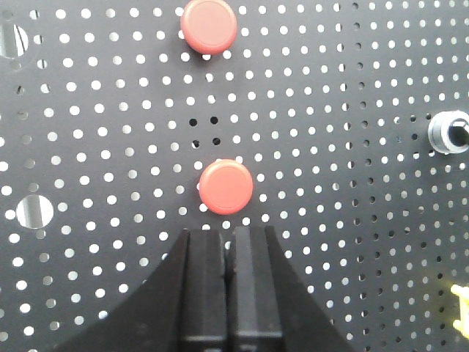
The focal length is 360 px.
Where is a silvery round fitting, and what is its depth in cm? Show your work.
Pixel: (440, 125)
Edge pixels: (448, 111), (448, 153)
Size in pixels = 153 - 111 = 42 px
True size: about 3.5 cm
Depth = focal length * true size / size in pixels = 360 * 3.5 / 42 = 30.0 cm
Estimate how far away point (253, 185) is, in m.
0.26
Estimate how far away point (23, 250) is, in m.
0.24
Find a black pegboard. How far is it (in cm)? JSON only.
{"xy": [325, 93], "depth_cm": 28.9}
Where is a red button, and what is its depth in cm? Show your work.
Pixel: (225, 186)
Edge pixels: (226, 159), (226, 214)
Size in pixels = 214 - 159 = 55 px
True size: about 3.9 cm
Depth = focal length * true size / size in pixels = 360 * 3.9 / 55 = 25.5 cm
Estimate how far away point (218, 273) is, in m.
0.09
